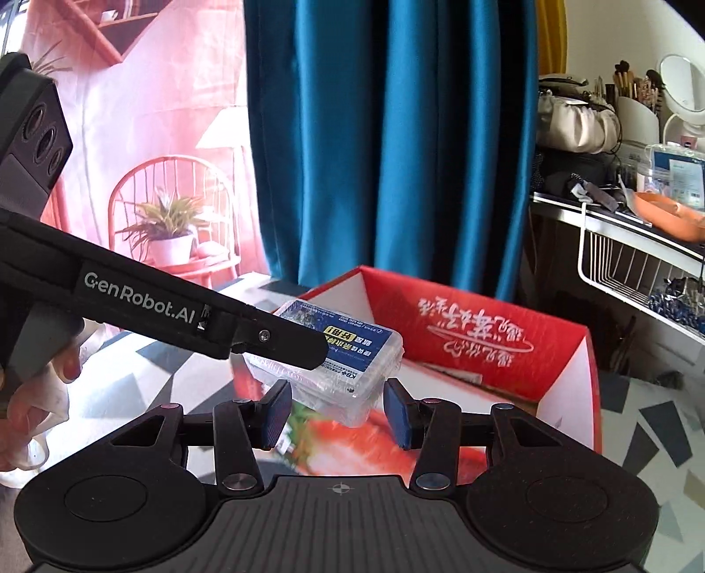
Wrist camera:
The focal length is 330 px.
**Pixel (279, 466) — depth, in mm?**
Close to 299 millimetres.

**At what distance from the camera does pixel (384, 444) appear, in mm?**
202 millimetres.

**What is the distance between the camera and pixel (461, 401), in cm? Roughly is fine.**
Pixel (461, 401) sits about 32 centimetres away.

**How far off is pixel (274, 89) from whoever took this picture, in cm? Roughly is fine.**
Depth: 46 centimetres.

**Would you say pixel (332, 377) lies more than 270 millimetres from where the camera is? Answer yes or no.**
no

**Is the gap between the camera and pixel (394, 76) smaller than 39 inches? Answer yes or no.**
yes

